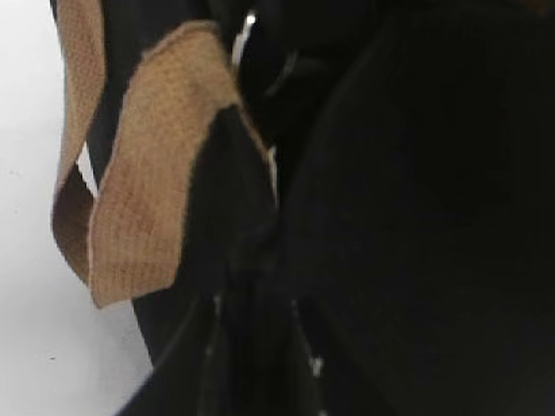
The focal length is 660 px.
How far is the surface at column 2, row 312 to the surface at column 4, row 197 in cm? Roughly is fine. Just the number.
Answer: 7
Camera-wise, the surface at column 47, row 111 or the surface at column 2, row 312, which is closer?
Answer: surface at column 2, row 312
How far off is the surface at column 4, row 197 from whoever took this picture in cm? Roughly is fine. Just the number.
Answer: 34
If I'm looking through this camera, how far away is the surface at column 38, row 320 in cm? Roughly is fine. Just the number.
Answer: 29
